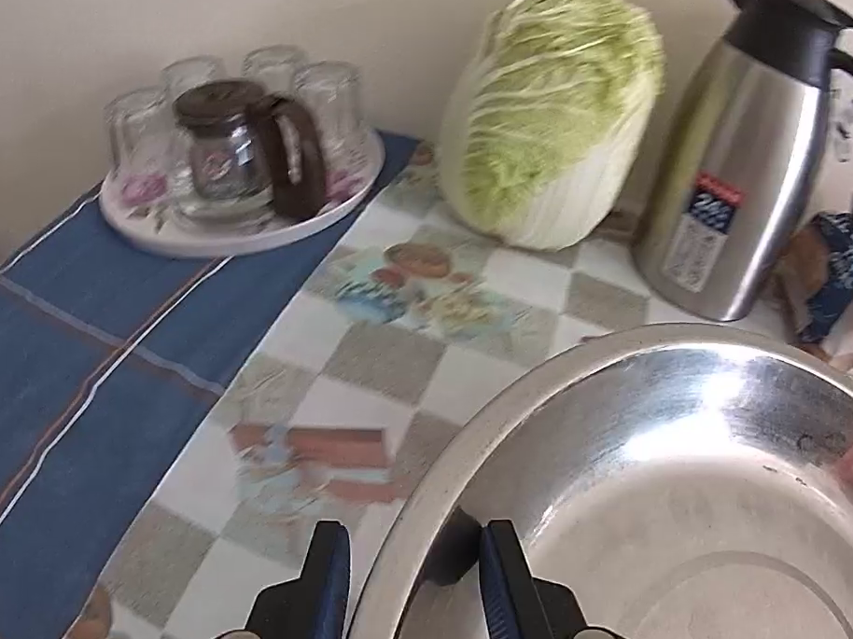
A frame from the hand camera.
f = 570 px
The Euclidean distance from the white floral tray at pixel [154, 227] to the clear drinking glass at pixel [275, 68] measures 8in.
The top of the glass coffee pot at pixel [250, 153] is 4in above the table.
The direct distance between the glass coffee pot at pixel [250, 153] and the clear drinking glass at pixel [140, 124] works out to 5in.
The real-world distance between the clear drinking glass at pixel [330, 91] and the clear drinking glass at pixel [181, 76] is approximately 6in.
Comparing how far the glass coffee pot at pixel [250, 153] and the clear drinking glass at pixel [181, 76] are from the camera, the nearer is the glass coffee pot.
